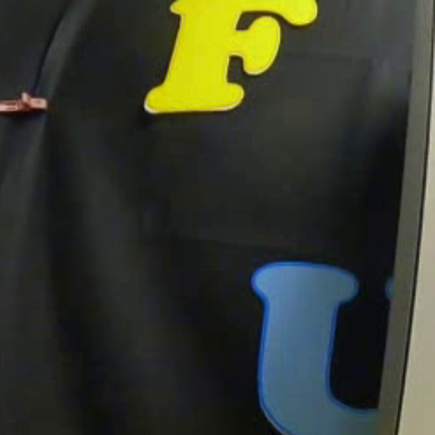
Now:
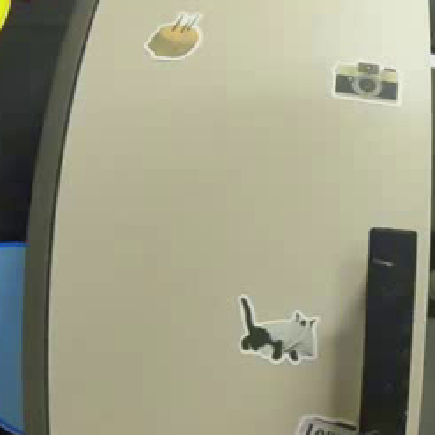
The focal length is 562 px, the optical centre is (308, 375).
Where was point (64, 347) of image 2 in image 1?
[420, 376]
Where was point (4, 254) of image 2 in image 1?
[298, 272]
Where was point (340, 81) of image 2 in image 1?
out of view
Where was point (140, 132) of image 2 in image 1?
out of view
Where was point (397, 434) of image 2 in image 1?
out of view
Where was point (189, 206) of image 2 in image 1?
out of view
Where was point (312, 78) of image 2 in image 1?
out of view
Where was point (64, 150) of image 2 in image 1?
[423, 201]
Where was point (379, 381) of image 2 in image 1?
out of view
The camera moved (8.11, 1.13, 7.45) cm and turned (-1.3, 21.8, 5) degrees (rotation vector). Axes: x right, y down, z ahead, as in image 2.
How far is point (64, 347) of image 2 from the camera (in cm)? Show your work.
Same point in image 1: (420, 376)
Lens distortion: too large to triangulate
Estimated depth ≈ 33.8 cm
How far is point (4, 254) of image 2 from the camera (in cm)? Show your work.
Same point in image 1: (298, 272)
Lens distortion: too large to triangulate
Estimated depth ≈ 64.4 cm
